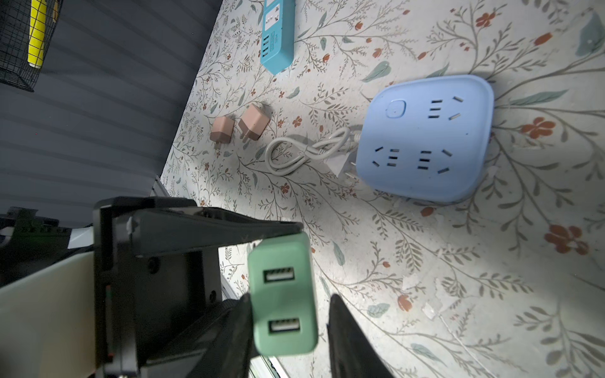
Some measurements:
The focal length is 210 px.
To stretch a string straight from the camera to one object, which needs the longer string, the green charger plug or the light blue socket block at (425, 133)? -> the light blue socket block
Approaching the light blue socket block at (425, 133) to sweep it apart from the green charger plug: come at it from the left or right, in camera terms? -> left
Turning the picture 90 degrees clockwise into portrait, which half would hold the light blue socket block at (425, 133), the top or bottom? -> bottom
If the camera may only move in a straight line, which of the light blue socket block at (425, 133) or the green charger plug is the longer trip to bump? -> the light blue socket block
